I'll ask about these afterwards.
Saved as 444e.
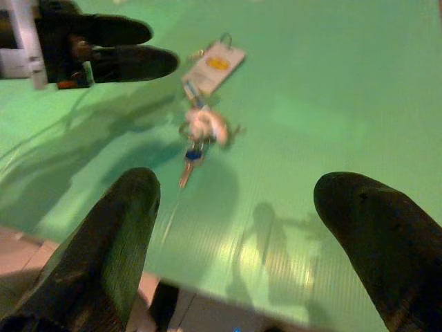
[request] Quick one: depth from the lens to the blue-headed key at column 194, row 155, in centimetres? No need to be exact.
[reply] 28 cm
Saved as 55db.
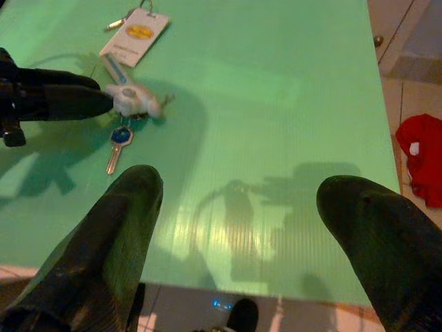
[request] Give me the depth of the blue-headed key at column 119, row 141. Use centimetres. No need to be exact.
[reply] 25 cm
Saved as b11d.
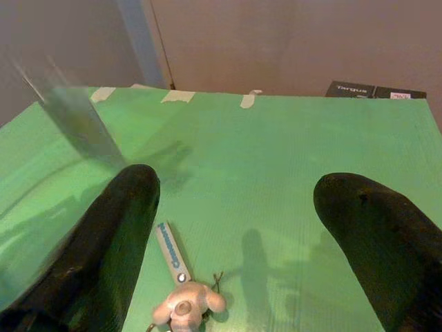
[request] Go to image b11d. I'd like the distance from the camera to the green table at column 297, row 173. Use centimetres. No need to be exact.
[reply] 30 cm
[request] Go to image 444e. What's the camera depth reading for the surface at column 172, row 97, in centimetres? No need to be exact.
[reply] 34 cm
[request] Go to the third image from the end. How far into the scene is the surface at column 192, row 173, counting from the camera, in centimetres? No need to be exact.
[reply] 28 cm
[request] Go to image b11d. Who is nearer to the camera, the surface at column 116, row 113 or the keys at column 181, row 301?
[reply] the keys at column 181, row 301
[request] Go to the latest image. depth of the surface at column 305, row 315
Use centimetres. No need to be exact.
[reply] 20 cm
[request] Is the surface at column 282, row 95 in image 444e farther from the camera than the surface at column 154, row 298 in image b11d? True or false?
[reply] true
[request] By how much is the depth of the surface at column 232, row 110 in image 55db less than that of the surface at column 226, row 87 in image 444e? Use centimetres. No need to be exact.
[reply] 8 cm
